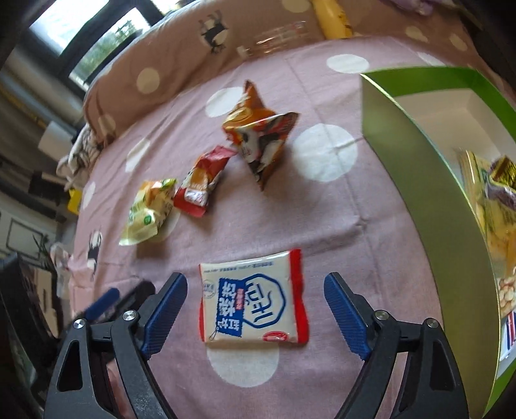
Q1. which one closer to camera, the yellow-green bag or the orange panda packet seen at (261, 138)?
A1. the orange panda packet

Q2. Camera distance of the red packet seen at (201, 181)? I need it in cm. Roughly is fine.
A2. ~20cm

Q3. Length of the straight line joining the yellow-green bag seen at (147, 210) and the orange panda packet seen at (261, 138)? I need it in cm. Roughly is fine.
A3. ~15cm

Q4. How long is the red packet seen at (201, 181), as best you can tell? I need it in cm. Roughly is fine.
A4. ~8cm

